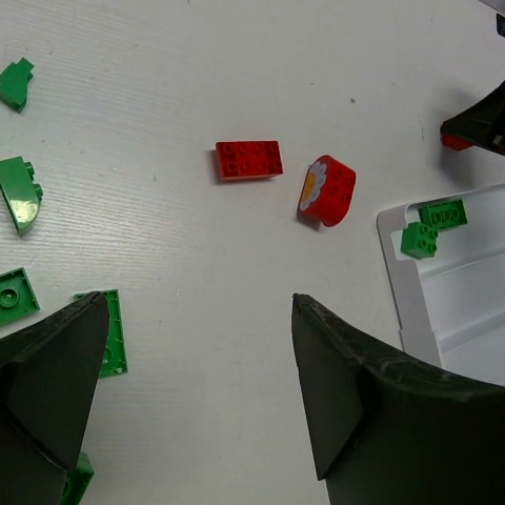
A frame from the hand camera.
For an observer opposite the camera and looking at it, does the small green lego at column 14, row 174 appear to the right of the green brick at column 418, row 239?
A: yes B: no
A
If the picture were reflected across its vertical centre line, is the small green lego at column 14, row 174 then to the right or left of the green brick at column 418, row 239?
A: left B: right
B
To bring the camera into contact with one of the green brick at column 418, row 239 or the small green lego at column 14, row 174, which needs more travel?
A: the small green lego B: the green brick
B
